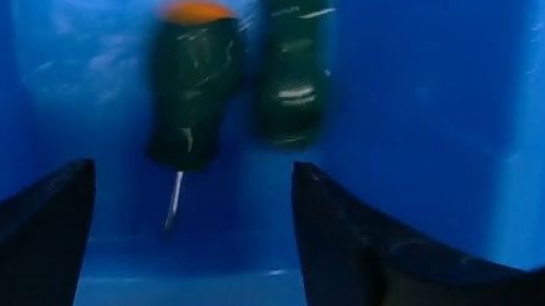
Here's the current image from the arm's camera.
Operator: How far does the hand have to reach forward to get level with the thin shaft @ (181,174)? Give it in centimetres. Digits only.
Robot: 3.3
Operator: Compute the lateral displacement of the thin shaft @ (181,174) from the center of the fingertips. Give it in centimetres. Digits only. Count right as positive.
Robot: -0.7
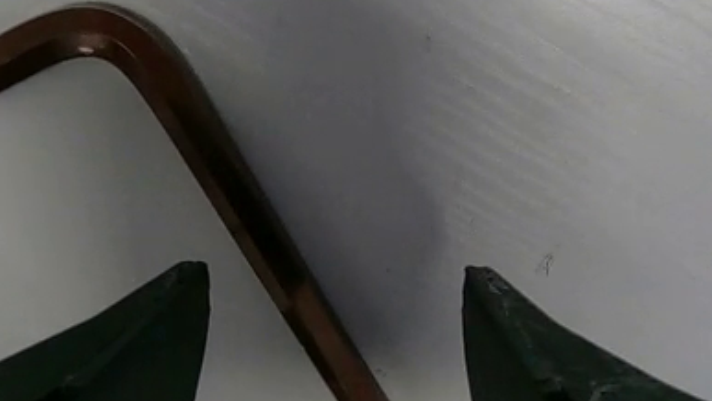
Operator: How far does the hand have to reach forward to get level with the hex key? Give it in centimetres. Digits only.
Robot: 3.4
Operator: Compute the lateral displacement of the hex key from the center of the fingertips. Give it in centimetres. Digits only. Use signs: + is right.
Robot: -4.4
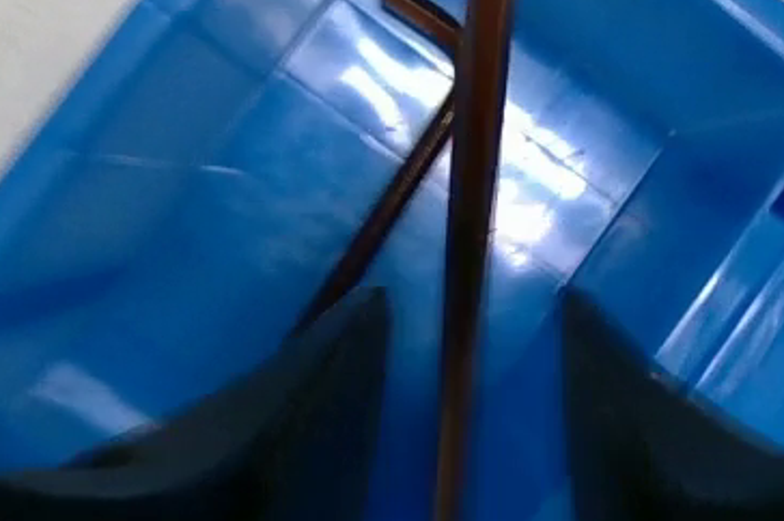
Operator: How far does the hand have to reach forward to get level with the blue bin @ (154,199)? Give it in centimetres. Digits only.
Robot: 8.4
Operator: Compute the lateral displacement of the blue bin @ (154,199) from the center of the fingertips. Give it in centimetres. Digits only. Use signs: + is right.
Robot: -10.3
